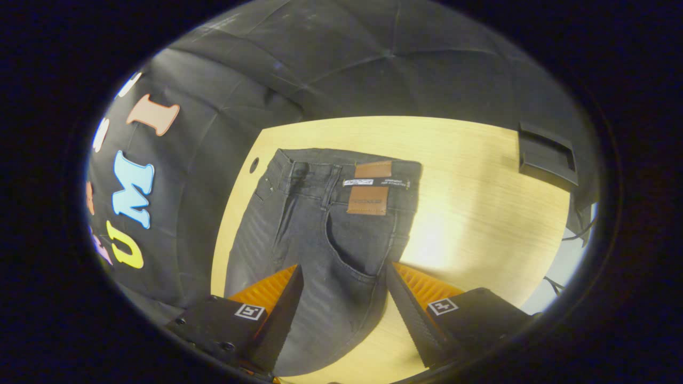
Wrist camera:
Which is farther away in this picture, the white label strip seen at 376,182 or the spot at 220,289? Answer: The spot at 220,289
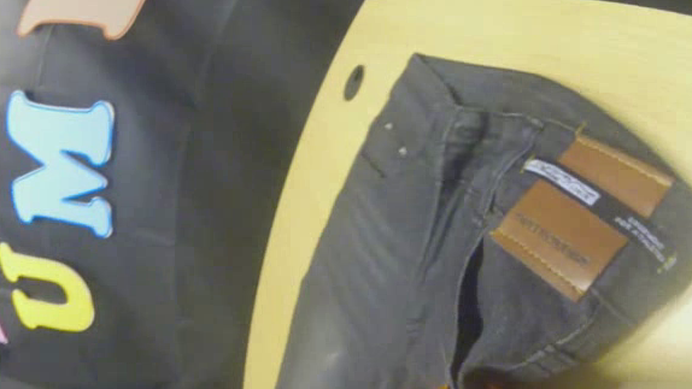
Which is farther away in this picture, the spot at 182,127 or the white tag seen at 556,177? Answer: The spot at 182,127
